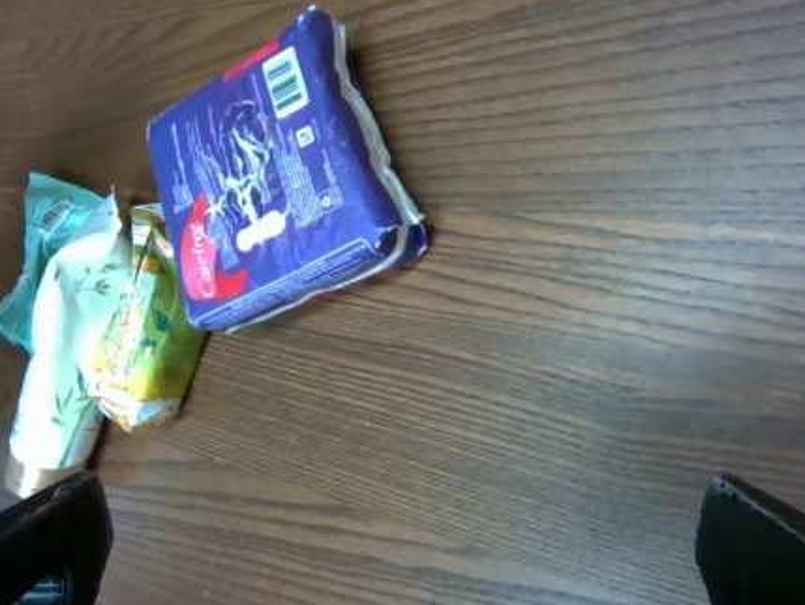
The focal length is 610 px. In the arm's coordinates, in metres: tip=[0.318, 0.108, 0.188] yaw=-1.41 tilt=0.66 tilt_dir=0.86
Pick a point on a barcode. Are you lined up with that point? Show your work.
Barcode: pixel (289, 85)
Where the gripper would land, going straight down: (599, 385)
Gap right in the image: about -0.132 m
Gap up in the image: about 0.141 m
Image right, in the arm's axes = (cos(yaw), sin(yaw)) = (cos(-1.41), sin(-1.41)) = (0.160, -0.987)
Image up, in the arm's axes = (-sin(yaw), cos(yaw)) = (0.987, 0.160)
Move = gap right * image right + gap up * image up = -0.132 * (0.160, -0.987) + 0.141 * (0.987, 0.160) = (0.118, 0.153) m
New position = tip + move = (0.318, 0.108) + (0.118, 0.153) = (0.436, 0.261) m
Length of the move = sqrt(0.118^2 + 0.153^2) = 0.193 m
Lined up (within 0.02 m)? 0.193 >= 0.02, so no
